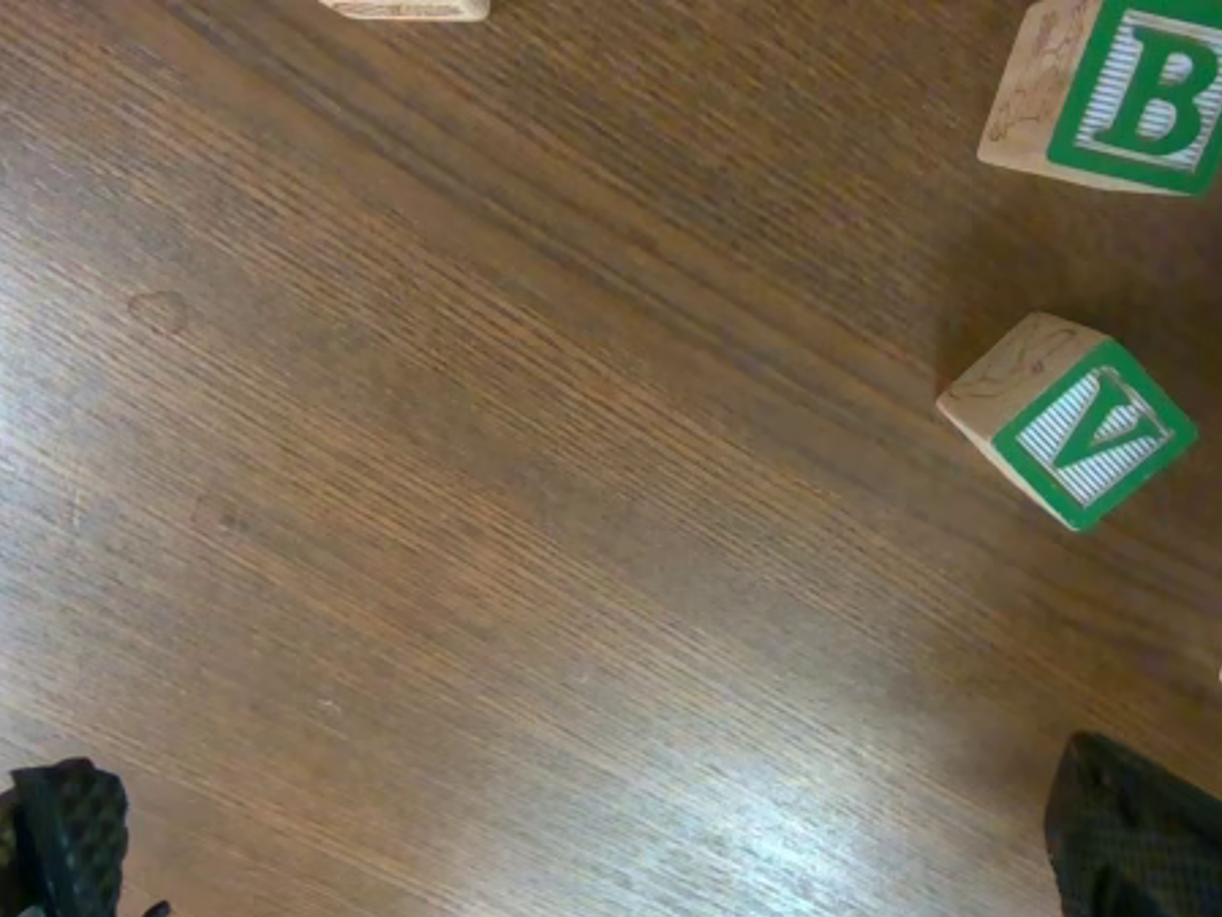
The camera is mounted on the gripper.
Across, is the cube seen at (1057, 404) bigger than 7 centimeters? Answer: No.
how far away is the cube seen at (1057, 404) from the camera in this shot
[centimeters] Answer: 17.1 centimeters.
